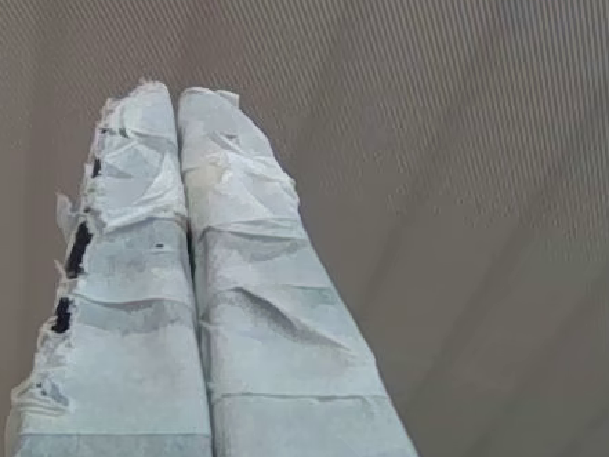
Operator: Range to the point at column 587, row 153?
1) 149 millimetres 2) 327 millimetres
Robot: 2
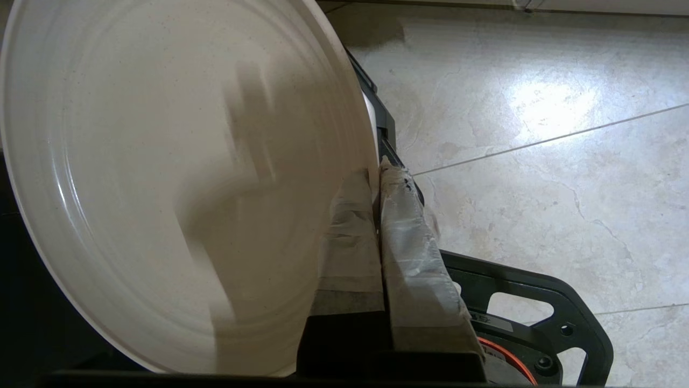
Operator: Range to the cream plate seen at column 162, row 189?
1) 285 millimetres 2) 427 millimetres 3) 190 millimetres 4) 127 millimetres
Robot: 3
